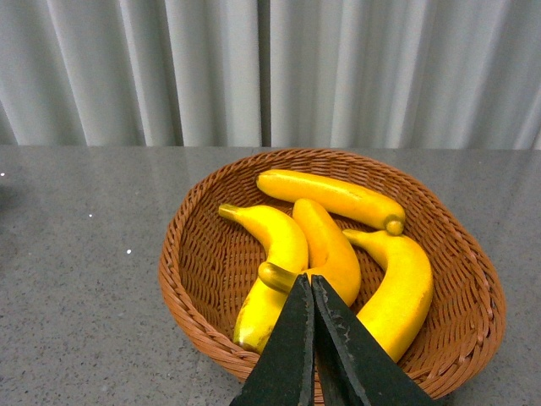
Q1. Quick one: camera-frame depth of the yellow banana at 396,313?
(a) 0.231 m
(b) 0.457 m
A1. a

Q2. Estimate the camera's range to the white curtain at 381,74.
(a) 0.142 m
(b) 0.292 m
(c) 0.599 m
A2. c

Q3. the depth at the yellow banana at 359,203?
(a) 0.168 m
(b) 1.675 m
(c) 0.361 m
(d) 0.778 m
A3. c

